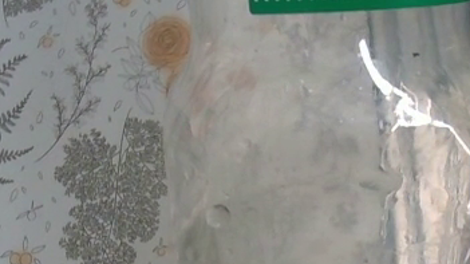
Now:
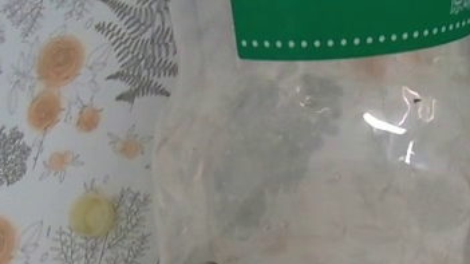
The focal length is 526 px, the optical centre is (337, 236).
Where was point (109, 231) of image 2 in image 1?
out of view
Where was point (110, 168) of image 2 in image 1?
out of view
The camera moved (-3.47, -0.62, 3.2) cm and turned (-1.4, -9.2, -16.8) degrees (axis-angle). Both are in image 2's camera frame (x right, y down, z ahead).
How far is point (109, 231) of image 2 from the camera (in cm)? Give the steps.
Same point in image 1: out of view, so can't triangulate
Estimated depth ≈ 36.9 cm
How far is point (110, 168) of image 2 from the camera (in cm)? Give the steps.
Same point in image 1: out of view, so can't triangulate
Estimated depth ≈ 37.6 cm
